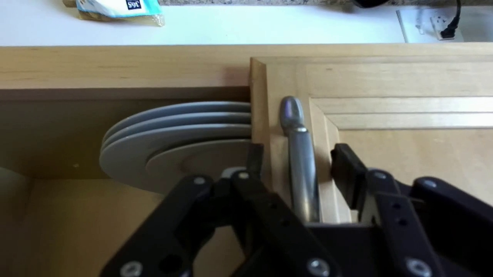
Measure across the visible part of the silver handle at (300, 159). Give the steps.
Physical size ~ 1.3 cm
Edges: (289, 161), (314, 157)
Size in the image = sqrt((314 - 289)**2 + (161 - 157)**2) = 25 px
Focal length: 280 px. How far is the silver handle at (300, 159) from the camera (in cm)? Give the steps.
Depth = focal length * physical size / size in the image = 280 * 1.3 / 25 = 14.6 cm
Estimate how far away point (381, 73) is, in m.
0.197
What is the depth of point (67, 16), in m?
0.642
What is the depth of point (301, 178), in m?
0.146
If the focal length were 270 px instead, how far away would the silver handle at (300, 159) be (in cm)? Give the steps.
Depth = focal length * physical size / size in the image = 270 * 1.3 / 25 = 14.0 cm
